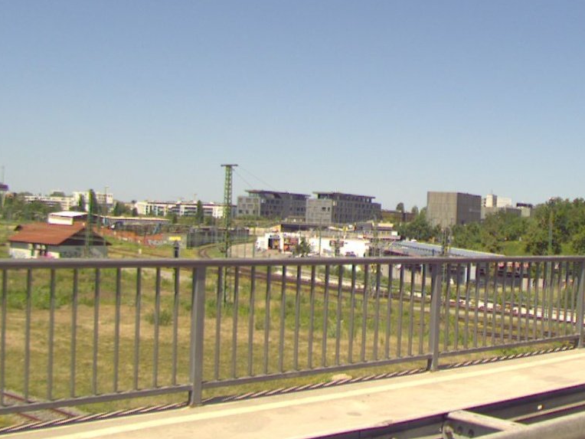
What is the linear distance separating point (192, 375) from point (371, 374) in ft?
35.2

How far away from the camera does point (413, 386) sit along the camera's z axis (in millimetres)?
43616

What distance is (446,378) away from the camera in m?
45.7

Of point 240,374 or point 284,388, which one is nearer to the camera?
point 284,388

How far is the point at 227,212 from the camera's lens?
247 feet

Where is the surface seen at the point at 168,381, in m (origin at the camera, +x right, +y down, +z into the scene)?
(-6.73, 8.67, 43.01)

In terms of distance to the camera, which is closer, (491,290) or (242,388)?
(491,290)

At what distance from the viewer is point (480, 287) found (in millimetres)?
6913

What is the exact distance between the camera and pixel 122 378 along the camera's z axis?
144 ft

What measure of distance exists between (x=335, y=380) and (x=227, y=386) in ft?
19.7

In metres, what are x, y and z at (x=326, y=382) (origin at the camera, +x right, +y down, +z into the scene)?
(1.97, 8.69, 42.02)

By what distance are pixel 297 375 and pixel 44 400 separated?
14.0 metres

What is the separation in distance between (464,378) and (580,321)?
3915cm

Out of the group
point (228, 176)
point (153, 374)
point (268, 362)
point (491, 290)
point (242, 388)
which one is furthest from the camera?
point (228, 176)

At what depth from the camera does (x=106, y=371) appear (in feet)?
149

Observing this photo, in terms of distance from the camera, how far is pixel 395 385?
143ft

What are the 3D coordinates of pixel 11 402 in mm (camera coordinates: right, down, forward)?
(-14134, 8952, 40120)

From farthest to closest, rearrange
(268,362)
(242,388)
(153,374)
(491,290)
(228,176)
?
(228,176) > (268,362) > (153,374) > (242,388) > (491,290)

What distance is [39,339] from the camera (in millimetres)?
56599

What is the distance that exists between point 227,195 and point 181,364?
28.7 meters

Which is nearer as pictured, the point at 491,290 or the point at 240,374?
the point at 491,290

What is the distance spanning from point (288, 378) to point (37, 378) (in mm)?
14034

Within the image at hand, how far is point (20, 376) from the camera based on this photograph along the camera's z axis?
44816mm
